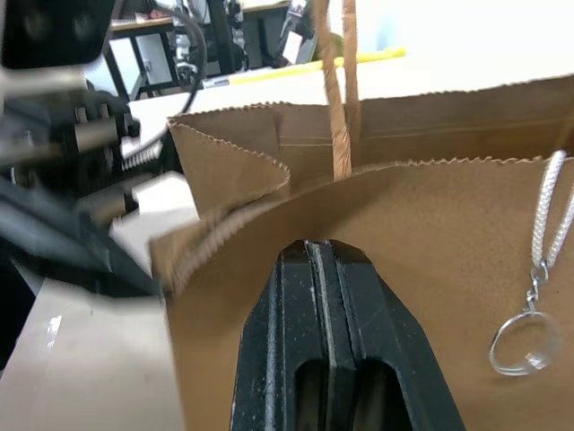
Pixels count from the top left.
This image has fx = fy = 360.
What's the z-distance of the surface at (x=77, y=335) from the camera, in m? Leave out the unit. 0.220
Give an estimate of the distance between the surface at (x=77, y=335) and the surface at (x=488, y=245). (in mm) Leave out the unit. 232
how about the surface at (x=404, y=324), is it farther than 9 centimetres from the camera no
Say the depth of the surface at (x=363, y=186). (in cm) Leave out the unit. 9.4
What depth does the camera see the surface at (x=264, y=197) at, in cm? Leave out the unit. 9.8
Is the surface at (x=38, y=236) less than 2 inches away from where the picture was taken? no
